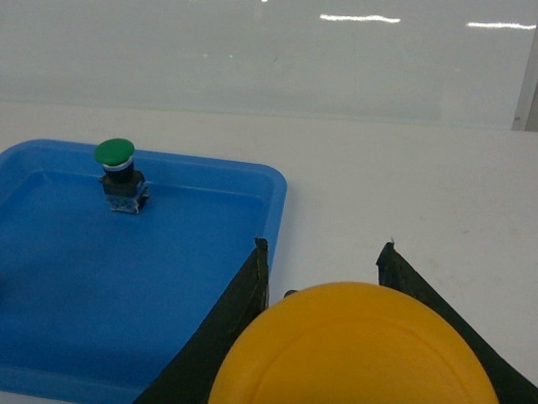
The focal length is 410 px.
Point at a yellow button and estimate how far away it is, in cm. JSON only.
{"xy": [355, 348], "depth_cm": 6.3}
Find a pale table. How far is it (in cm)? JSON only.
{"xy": [441, 211], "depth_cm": 46.2}
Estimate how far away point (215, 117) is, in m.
0.593
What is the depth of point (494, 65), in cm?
57.4
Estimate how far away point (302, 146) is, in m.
0.544
